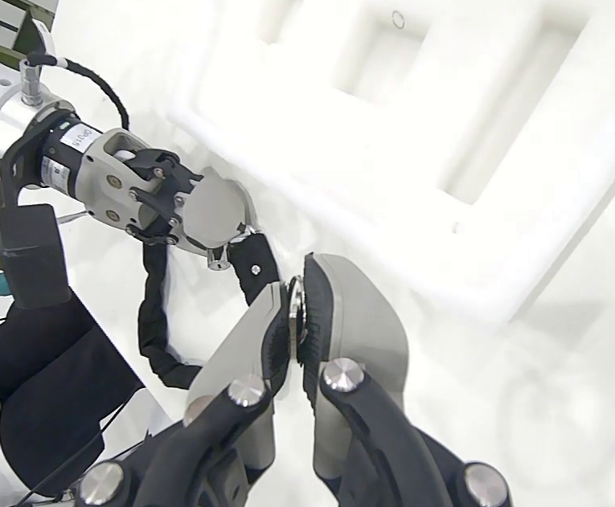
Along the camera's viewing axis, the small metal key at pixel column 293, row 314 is 117 millimetres out.
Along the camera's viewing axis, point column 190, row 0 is 380 millimetres out.
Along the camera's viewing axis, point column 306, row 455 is 294 millimetres out.
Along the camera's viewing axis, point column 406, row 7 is 227 millimetres out.
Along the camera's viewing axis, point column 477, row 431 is 224 millimetres out.
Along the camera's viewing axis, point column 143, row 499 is 59 millimetres out.
